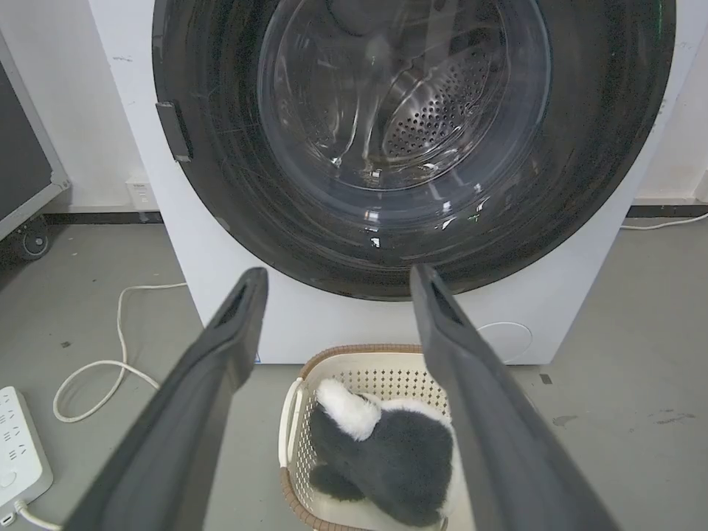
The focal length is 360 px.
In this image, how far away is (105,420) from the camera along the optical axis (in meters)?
0.614

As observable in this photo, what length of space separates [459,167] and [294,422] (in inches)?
15.15

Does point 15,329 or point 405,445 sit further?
point 15,329

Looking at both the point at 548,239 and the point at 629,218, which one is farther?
the point at 629,218

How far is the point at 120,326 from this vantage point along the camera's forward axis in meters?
0.787

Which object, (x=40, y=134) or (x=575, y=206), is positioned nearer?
(x=575, y=206)

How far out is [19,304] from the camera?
0.863 metres

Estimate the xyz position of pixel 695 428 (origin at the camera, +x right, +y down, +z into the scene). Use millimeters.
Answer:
(563, 270, 574)

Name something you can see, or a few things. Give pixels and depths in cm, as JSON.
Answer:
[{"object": "handle", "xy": [175, 130], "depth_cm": 35.4}, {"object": "door", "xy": [211, 112], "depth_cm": 36.4}]

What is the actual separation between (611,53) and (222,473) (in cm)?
70.6

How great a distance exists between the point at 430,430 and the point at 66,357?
0.747m

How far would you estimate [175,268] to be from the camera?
3.079 feet

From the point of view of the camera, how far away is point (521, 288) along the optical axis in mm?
530

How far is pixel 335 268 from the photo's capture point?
464 millimetres

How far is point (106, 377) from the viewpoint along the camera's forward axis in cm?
68.3

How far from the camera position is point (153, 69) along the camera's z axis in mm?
331

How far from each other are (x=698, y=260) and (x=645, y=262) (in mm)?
141

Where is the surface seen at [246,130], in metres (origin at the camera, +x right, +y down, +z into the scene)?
(-0.118, -0.148, 0.388)
